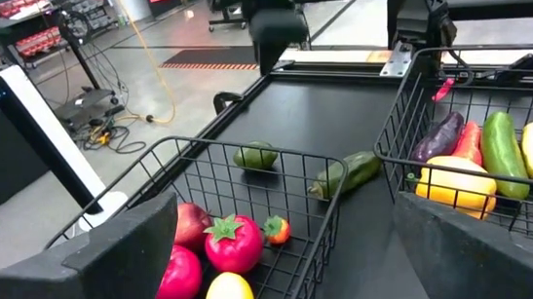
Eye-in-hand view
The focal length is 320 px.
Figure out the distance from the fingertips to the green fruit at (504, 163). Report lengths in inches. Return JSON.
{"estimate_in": 15.9}
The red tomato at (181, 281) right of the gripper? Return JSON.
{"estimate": false}
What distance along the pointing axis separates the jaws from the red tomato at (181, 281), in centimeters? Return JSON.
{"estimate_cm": 18.3}
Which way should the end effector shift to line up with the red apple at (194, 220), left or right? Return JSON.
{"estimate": "left"}
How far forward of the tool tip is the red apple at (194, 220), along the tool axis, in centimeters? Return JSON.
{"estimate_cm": 25.9}
